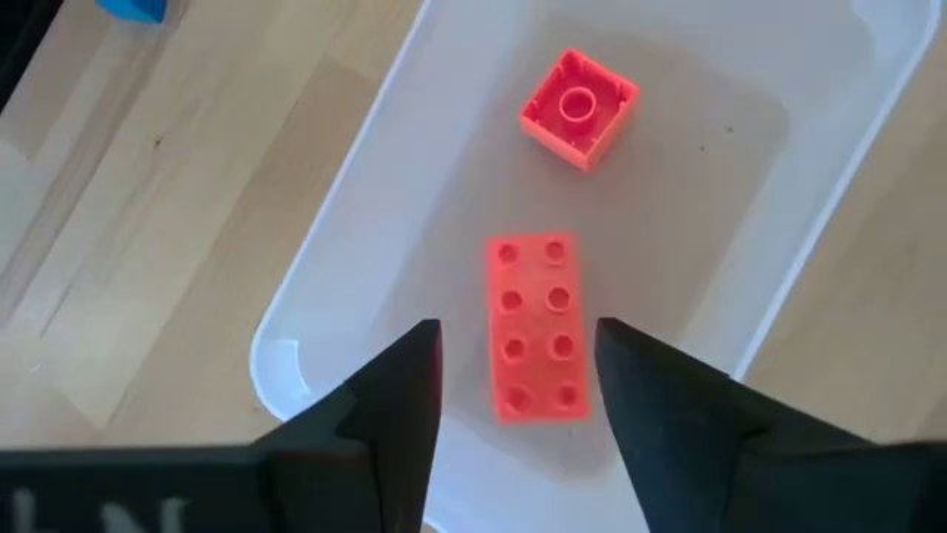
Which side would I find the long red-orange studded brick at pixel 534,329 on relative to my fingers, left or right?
Right.
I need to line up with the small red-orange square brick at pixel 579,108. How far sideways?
Right by 29 millimetres.
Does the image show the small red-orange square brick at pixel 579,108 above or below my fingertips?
Above.
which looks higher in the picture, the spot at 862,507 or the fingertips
The fingertips.
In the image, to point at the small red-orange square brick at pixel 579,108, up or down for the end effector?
Up.
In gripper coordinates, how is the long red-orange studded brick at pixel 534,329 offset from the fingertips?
Right by 10 millimetres; down by 24 millimetres; forward by 54 millimetres.
